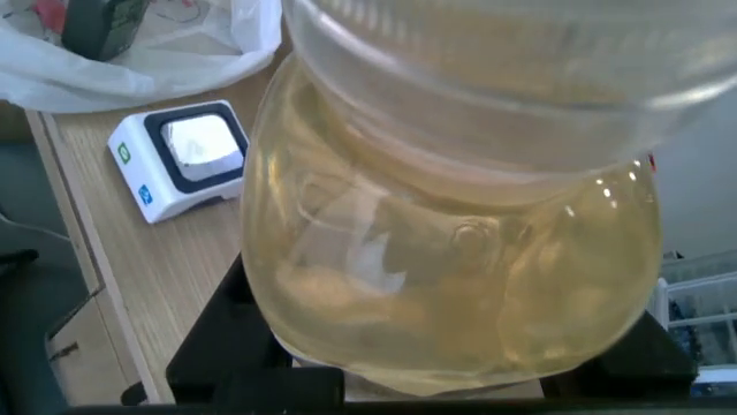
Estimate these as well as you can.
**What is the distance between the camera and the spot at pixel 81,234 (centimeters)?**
34.4cm or so.

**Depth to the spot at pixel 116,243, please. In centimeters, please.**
About 36.1cm from the camera.

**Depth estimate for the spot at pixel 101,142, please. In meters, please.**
Roughly 0.381m.

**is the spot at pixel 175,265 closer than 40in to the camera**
yes

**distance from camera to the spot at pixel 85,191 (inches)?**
Its depth is about 14.1in.

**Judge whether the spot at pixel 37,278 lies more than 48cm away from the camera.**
yes

